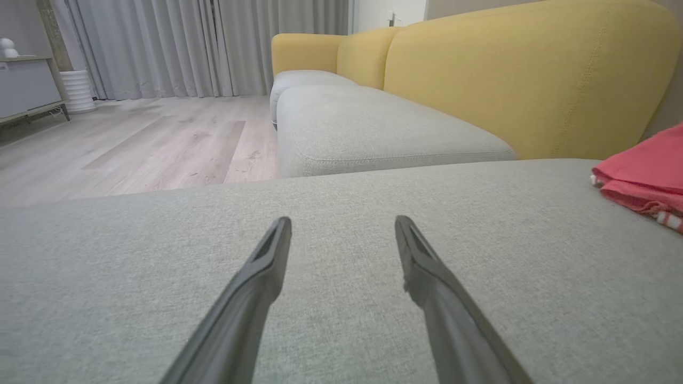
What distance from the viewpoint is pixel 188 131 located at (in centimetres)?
182.6

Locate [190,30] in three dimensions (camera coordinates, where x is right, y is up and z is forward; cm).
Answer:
(-165.7, 191.0, 280.2)

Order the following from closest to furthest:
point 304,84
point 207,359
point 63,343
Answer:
point 207,359 < point 63,343 < point 304,84

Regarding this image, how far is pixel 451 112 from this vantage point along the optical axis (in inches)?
35.95

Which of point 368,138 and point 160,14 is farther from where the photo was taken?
point 160,14

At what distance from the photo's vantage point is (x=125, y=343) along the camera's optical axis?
132mm

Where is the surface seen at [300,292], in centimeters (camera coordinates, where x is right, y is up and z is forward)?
(-2.5, -5.6, 16.5)

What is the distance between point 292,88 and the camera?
4.257ft

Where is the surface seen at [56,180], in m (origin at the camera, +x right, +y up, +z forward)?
(-1.288, 0.100, 1.118)

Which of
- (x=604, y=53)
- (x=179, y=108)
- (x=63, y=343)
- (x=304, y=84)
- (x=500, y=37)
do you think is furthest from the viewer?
(x=179, y=108)

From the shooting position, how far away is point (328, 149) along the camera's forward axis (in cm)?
53.3

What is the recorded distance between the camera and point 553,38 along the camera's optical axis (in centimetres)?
56.0

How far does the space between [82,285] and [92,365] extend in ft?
0.232

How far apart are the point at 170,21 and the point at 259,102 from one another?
4.334ft

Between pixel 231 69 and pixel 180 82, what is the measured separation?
62.6 cm

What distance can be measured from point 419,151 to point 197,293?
49.8cm

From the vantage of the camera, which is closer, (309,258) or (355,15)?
(309,258)

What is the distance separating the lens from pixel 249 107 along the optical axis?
2596 millimetres

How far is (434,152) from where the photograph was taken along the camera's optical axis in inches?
22.21

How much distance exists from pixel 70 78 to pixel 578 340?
339.4 cm

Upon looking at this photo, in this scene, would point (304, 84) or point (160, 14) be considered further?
point (160, 14)

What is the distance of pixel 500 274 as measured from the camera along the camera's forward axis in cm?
17.9

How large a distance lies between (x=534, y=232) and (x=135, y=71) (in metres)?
3.946
